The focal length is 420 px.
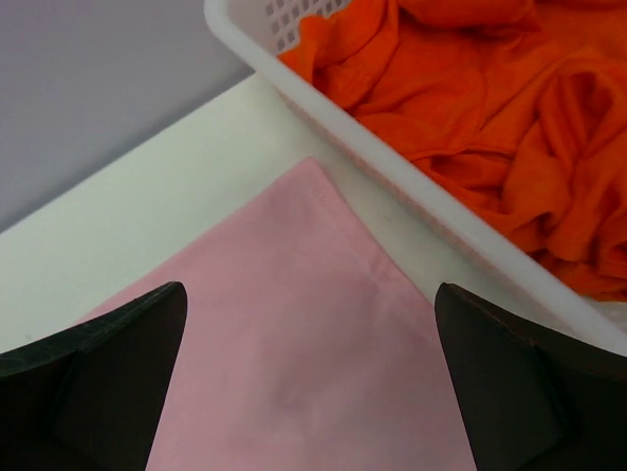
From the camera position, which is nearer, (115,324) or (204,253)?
(115,324)

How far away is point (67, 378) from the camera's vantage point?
79 millimetres

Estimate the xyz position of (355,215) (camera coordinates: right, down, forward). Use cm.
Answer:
(3.1, -1.5, 30.9)

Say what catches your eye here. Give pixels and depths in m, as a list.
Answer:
- white lattice basket (398,187): 0.205 m

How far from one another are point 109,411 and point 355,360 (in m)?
0.196

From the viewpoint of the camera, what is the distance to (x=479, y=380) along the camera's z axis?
0.108 metres

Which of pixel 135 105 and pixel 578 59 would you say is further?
pixel 135 105

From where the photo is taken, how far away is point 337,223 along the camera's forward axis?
307 mm

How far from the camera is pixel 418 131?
0.919 ft

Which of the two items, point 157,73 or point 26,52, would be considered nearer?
point 26,52

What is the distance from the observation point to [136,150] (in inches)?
13.55

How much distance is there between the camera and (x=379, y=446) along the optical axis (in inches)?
9.94

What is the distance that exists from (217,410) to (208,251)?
0.359 feet

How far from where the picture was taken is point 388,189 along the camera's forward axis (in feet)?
0.988

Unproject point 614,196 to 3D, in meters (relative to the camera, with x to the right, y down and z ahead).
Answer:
(0.165, -0.021, 0.226)

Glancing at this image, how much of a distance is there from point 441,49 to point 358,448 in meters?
0.277

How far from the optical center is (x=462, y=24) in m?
0.286

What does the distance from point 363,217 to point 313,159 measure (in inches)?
2.46
